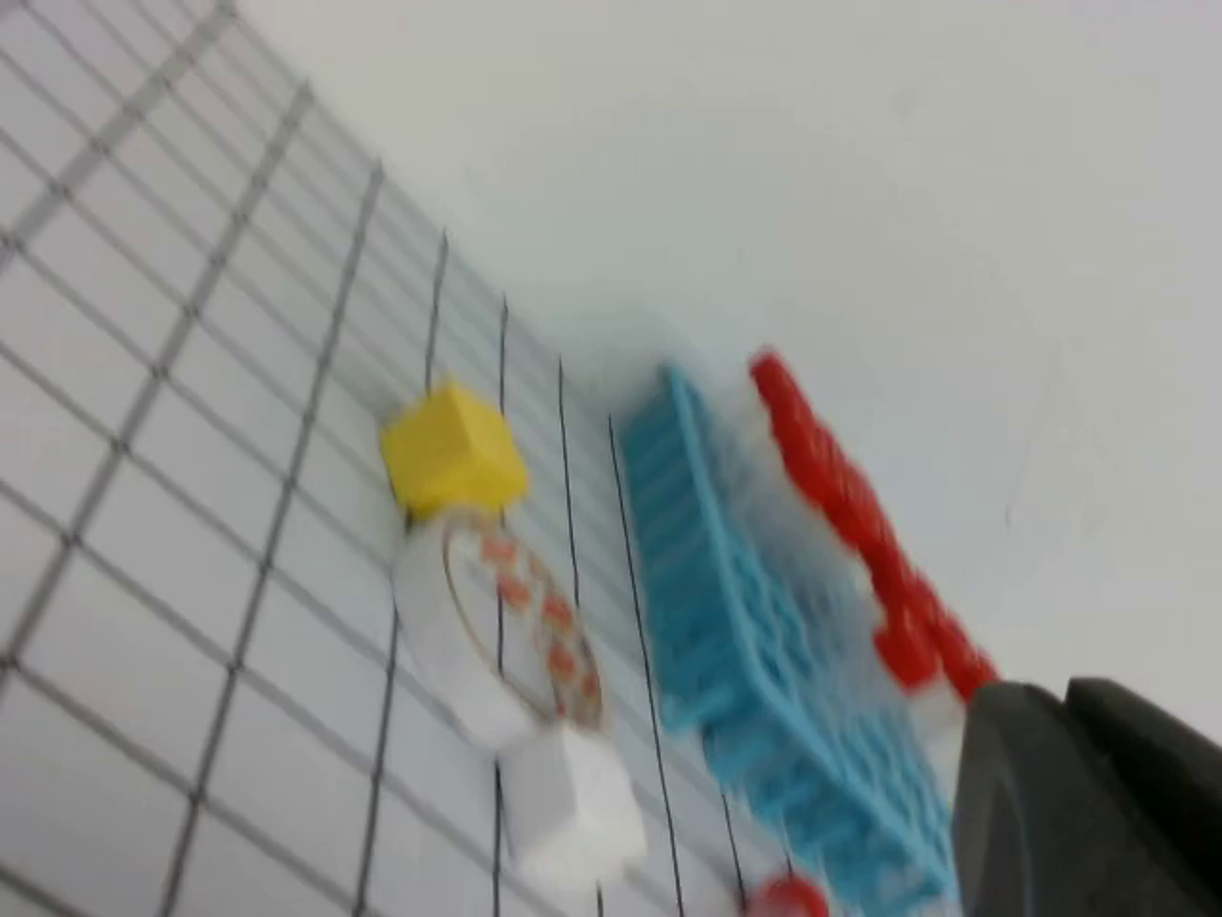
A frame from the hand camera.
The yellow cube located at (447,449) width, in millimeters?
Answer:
47
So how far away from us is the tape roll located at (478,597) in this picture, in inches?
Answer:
16.3
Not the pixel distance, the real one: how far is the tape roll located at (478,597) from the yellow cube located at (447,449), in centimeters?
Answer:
5.5
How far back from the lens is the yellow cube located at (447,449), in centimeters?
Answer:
40.0
